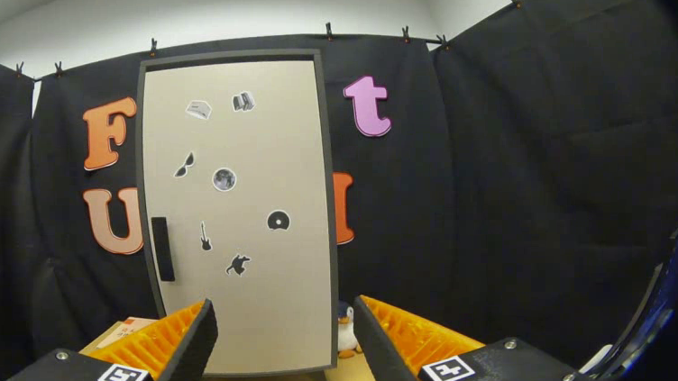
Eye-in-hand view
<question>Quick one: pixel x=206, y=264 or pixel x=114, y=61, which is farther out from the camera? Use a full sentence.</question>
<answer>Between pixel x=114, y=61 and pixel x=206, y=264, the one lying at greater depth is pixel x=114, y=61.</answer>
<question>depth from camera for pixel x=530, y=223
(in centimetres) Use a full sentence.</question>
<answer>The picture puts pixel x=530, y=223 at a depth of 85.5 cm.</answer>
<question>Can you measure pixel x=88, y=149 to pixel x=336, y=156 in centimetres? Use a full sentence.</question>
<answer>Pixel x=88, y=149 and pixel x=336, y=156 are 100.5 cm apart.</answer>
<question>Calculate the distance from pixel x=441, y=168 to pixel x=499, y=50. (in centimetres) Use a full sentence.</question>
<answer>From pixel x=441, y=168 to pixel x=499, y=50 it is 60.4 cm.</answer>
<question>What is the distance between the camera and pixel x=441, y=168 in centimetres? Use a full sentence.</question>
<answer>The distance between the camera and pixel x=441, y=168 comes out to 117.9 cm.</answer>
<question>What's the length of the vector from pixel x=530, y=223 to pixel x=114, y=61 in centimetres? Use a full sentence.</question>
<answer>Taking depth into account, pixel x=530, y=223 and pixel x=114, y=61 are 181.7 cm apart.</answer>
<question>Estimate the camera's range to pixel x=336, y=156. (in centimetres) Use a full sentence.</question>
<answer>The camera is separated from pixel x=336, y=156 by 108.3 cm.</answer>
